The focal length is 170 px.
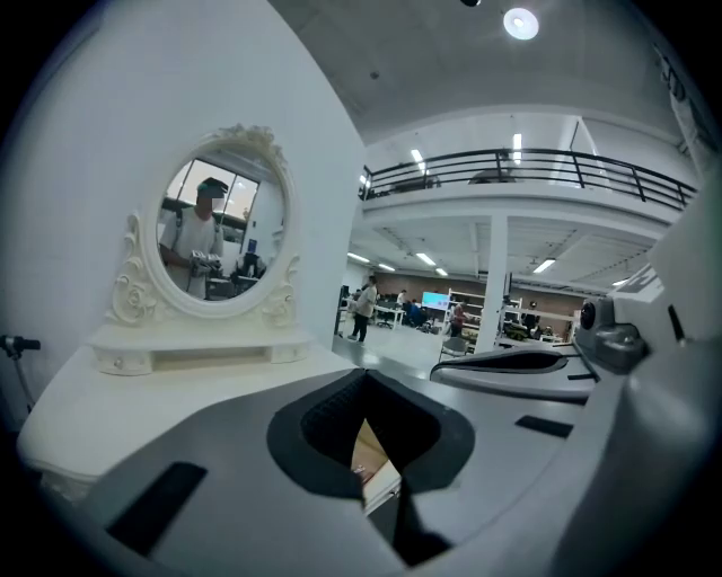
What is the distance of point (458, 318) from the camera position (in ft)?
13.58

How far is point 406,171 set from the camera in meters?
3.13

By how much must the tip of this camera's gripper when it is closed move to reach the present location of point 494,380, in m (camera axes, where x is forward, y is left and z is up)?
(-0.039, -0.063, 0.002)

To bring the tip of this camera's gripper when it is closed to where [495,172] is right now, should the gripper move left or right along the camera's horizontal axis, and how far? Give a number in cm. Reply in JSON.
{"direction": "right", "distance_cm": 215.0}

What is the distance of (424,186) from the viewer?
9.498ft

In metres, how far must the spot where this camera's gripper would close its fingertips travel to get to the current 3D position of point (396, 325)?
5.60

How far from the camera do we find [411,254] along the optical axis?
15.020 feet

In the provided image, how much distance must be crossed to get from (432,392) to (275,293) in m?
0.68

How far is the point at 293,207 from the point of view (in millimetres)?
644

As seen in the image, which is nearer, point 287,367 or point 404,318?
point 287,367

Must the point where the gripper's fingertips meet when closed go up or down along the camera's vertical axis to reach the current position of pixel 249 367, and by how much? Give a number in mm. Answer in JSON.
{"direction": "down", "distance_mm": 224}

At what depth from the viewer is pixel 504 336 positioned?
75.34 inches

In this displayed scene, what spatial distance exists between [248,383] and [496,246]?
2807 mm

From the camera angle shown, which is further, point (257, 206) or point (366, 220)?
point (366, 220)

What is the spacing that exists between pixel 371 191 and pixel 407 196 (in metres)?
1.20

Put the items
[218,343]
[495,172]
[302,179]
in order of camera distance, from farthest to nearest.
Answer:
[495,172] > [302,179] > [218,343]

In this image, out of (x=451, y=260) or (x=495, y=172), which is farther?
(x=451, y=260)

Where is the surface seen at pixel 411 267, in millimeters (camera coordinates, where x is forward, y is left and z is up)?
(5090, -1484, 541)

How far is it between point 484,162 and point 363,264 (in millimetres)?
3914

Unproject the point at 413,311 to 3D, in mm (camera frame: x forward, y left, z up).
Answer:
(5240, -1607, -842)

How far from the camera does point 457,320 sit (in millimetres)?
4137

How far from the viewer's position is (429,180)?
2886 millimetres

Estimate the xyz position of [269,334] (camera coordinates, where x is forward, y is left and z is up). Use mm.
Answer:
(603, 366, -192)

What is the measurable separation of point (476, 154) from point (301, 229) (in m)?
3.39

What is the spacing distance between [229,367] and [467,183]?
3.64m

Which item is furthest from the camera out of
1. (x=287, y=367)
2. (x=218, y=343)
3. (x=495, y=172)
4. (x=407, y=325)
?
(x=407, y=325)

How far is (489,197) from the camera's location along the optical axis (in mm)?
2051
